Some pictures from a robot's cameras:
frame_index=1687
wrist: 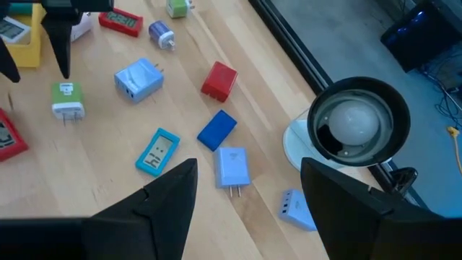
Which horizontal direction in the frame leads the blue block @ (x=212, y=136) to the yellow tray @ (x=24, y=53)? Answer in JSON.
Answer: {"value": "left"}
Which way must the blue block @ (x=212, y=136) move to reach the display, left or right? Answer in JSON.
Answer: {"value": "left"}
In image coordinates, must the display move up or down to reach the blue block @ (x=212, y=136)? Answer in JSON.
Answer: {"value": "down"}
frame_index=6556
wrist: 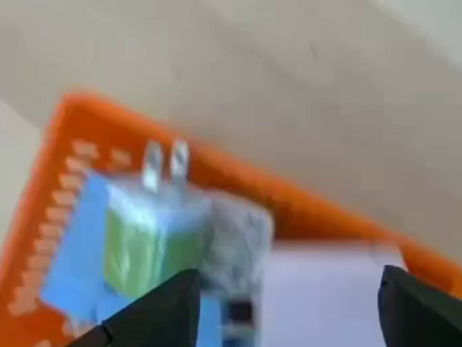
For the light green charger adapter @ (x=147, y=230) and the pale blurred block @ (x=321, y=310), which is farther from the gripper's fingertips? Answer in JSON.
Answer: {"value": "light green charger adapter"}
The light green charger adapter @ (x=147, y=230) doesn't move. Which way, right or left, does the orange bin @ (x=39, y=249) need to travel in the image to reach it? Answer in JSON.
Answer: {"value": "right"}
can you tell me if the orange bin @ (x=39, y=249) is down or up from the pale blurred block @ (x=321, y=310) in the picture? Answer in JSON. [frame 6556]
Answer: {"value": "up"}
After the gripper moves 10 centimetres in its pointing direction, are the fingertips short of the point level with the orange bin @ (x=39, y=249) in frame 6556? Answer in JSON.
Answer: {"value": false}
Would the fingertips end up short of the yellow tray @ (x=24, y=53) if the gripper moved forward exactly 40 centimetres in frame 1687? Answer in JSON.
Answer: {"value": false}
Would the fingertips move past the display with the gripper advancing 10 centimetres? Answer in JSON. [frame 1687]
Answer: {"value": false}
